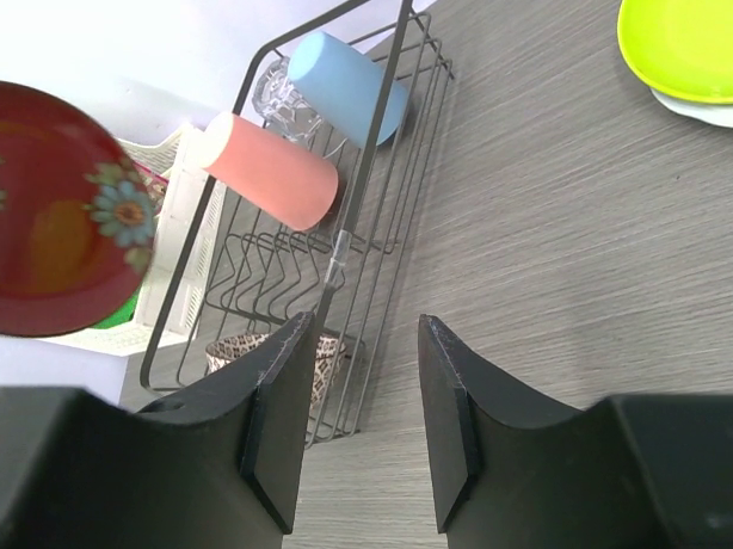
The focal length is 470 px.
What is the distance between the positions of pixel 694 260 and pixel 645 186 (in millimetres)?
61

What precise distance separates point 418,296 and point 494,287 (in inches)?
2.88

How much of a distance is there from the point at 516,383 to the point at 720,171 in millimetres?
280

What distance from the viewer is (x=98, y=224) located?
31.4cm

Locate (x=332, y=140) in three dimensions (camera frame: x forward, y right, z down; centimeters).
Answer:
(56.9, -4.1, -16.4)

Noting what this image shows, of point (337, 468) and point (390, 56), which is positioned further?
point (337, 468)

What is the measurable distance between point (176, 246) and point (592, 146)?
1.797ft

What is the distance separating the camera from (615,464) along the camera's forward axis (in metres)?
0.036

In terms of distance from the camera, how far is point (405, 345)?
1.317 feet

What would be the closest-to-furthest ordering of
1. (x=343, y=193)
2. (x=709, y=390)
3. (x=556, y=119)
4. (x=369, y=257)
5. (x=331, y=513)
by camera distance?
(x=709, y=390), (x=556, y=119), (x=331, y=513), (x=369, y=257), (x=343, y=193)

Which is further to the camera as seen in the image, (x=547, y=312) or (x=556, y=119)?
(x=556, y=119)

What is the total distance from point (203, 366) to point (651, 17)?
23.35 inches

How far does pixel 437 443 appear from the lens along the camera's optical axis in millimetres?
106

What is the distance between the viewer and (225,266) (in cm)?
67.2

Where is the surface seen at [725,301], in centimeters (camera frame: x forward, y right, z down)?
(25.7, 20.2, 1.5)

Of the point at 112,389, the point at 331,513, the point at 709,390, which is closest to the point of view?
the point at 709,390

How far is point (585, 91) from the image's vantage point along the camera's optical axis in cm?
36.2

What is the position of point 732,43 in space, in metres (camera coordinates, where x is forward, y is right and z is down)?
(0.283, 0.227, -0.143)

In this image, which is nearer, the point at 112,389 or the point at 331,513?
the point at 331,513

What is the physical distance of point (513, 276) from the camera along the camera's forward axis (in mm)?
353

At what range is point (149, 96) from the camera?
694mm

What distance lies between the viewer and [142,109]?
2.354ft

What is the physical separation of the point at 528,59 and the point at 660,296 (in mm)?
247
